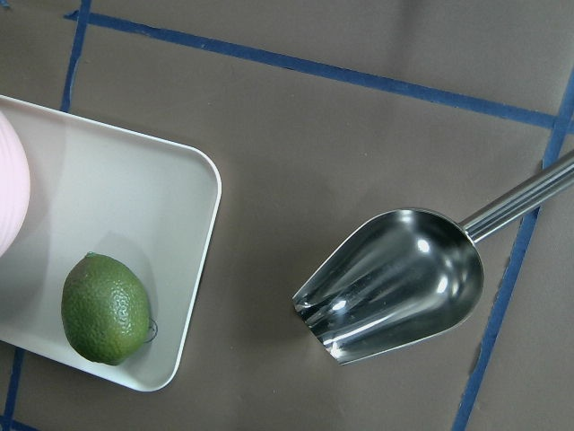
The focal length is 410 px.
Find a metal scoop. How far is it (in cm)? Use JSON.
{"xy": [401, 282], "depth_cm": 30.5}
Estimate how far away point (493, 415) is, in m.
0.33
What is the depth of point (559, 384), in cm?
32.3
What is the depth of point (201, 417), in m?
0.38
